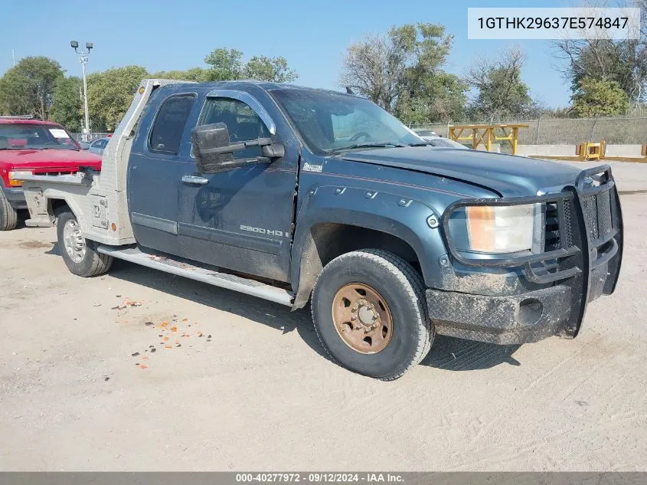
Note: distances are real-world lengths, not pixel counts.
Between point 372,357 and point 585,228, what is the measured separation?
1570 millimetres

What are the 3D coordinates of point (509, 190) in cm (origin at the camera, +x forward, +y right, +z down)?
(333, 110, -31)

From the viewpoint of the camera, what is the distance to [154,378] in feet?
12.9

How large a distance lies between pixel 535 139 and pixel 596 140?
3.39 meters

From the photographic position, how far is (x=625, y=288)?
5.86 meters

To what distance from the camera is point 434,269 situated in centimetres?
336

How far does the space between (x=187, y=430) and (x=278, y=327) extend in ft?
5.70

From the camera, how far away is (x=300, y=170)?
409 cm

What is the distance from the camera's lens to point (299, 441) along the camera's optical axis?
124 inches

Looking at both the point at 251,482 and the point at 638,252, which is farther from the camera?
the point at 638,252

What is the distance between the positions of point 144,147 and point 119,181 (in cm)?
45

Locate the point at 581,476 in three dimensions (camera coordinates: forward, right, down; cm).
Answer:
(284, 130, 118)

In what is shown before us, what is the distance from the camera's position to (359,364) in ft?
12.8

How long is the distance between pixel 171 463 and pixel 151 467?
3.9 inches

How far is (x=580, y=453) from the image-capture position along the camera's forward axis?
3029 mm

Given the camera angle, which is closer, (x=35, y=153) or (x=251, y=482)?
(x=251, y=482)

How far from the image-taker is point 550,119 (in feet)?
104

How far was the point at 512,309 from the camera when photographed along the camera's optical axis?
3.24 m

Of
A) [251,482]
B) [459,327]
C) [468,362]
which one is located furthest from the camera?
[468,362]

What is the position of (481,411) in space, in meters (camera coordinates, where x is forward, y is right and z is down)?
(3.48, 0.98, 1.04)

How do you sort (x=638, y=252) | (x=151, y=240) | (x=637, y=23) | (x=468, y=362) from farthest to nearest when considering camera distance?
(x=637, y=23)
(x=638, y=252)
(x=151, y=240)
(x=468, y=362)

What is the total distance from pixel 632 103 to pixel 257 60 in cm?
3016

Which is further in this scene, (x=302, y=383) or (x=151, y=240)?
(x=151, y=240)
